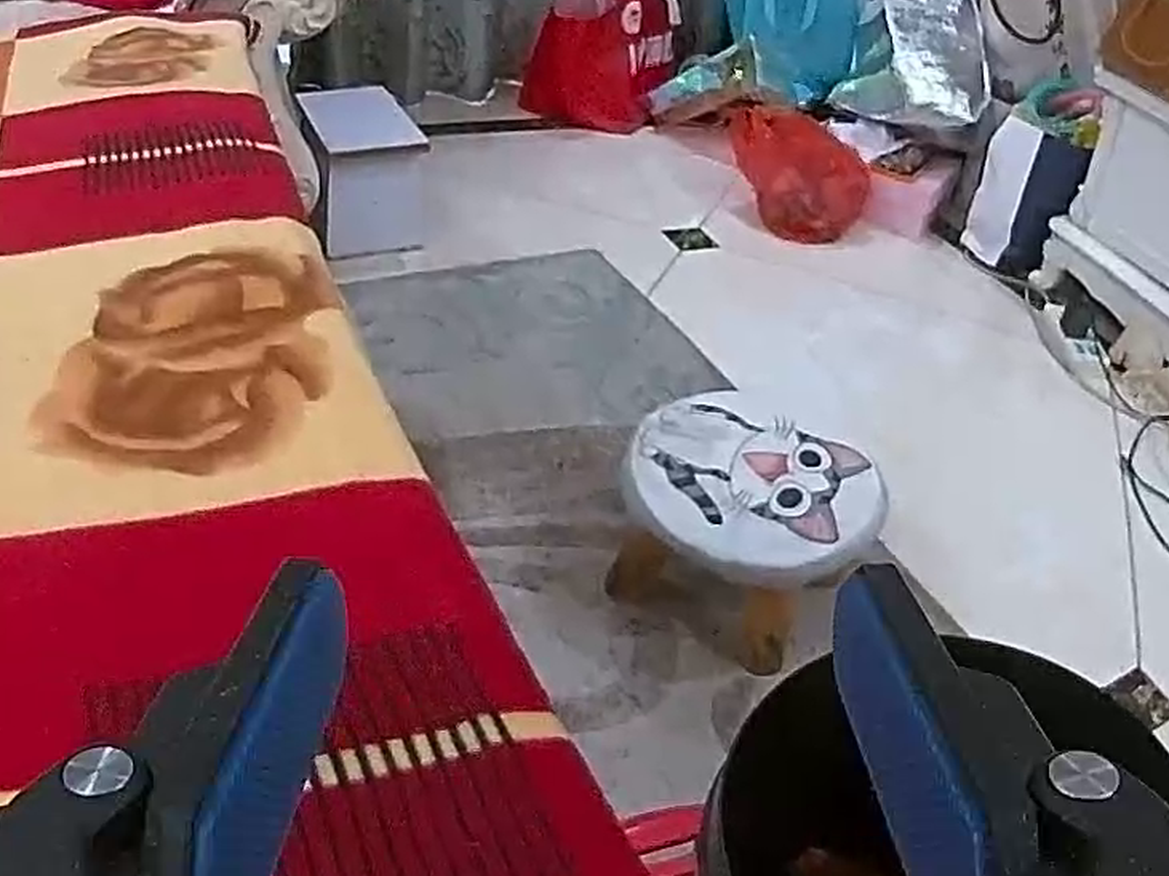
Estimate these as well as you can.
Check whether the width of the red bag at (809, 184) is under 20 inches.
Yes.
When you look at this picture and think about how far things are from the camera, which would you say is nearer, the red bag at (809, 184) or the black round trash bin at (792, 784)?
black round trash bin
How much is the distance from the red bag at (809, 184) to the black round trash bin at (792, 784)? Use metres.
1.563
